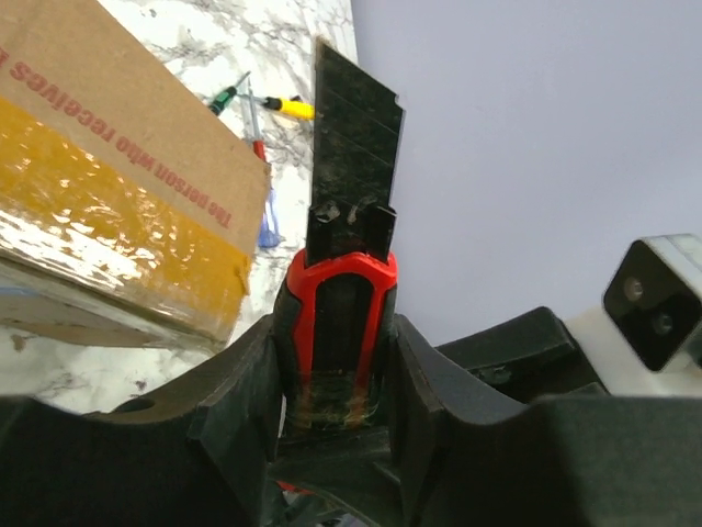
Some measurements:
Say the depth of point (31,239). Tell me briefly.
Looking through the camera, point (31,239) is about 15.3 centimeters away.

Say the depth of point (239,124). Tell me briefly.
Looking through the camera, point (239,124) is about 47.8 centimeters away.

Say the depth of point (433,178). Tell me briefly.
Looking through the camera, point (433,178) is about 77.5 centimeters away.

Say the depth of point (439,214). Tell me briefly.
Looking through the camera, point (439,214) is about 77.6 centimeters away.

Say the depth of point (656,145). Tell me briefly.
Looking through the camera, point (656,145) is about 62.5 centimeters away.

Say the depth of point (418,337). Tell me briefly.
Looking through the camera, point (418,337) is about 11.5 centimeters away.

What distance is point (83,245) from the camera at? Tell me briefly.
The range from the camera to point (83,245) is 17.0 centimeters.

